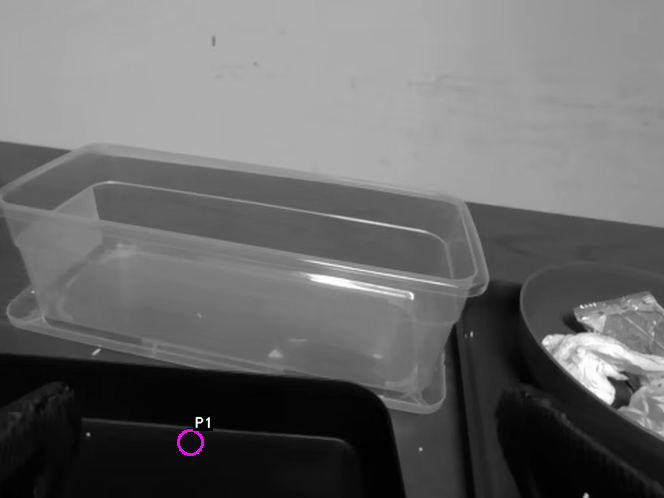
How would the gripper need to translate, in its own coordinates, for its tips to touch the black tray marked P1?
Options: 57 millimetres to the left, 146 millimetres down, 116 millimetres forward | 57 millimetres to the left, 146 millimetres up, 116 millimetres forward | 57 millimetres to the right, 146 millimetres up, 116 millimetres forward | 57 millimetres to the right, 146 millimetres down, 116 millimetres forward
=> 57 millimetres to the left, 146 millimetres down, 116 millimetres forward
